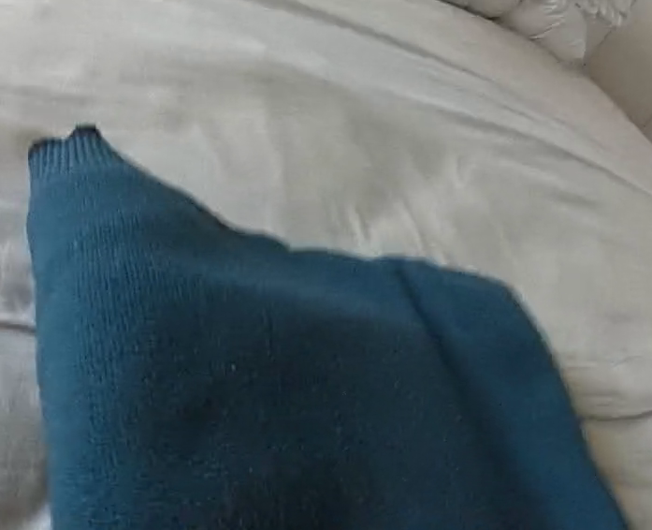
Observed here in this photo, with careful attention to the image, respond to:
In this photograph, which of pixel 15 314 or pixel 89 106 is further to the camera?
pixel 89 106

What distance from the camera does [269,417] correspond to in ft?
0.506

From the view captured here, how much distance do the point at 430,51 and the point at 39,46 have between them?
54.1 cm

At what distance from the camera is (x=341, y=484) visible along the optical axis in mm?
151

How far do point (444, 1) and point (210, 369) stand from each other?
1.319 metres

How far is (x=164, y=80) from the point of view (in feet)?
1.234

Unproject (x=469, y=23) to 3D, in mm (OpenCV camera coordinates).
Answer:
(289, -521, 1109)

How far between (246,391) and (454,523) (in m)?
0.076

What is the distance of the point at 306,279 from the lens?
0.705ft

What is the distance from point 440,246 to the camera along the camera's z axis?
0.372m

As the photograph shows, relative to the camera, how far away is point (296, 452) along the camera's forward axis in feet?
0.495

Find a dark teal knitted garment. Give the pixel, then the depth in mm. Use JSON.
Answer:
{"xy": [290, 419], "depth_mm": 157}

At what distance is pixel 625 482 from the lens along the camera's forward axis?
28.0 centimetres

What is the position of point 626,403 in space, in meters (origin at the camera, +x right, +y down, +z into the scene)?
(0.203, 0.083, 0.340)

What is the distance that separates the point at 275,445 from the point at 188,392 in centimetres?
2.8

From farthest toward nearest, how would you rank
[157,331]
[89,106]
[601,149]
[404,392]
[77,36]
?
1. [601,149]
2. [77,36]
3. [89,106]
4. [404,392]
5. [157,331]

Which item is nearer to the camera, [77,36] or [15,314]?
[15,314]

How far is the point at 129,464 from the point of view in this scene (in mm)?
126
